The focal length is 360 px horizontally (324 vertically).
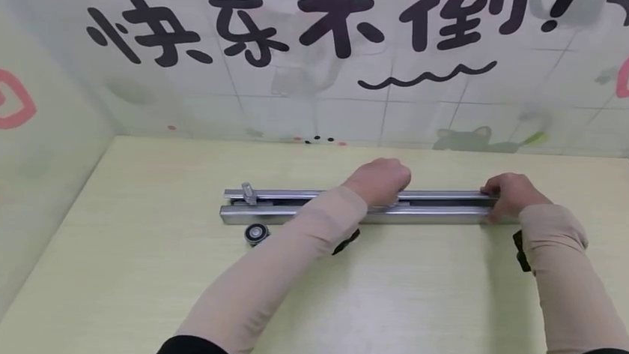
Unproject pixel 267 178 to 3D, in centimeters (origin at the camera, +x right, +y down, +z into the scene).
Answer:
(-8.0, 0.1, 63.9)

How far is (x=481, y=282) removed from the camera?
51.7cm

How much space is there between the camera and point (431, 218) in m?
0.579

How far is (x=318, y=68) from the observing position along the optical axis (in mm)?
519

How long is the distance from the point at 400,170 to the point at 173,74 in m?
0.370

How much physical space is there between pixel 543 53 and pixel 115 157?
0.738 metres

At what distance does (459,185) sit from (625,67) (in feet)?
1.233

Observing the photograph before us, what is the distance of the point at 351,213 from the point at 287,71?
270 millimetres

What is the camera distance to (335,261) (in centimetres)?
55.0

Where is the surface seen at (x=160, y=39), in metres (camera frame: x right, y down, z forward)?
(-0.204, -0.204, 0.501)

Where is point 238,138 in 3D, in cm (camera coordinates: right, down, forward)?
(-14.2, -8.2, 70.1)

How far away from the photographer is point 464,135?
0.622m

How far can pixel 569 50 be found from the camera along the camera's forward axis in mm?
442

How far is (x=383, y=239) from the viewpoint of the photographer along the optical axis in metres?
0.567

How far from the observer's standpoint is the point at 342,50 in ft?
1.578

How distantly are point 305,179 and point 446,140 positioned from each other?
273mm

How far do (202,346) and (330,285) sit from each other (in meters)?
0.265

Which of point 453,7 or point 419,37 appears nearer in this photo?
point 453,7

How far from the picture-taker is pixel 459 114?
57.8 cm
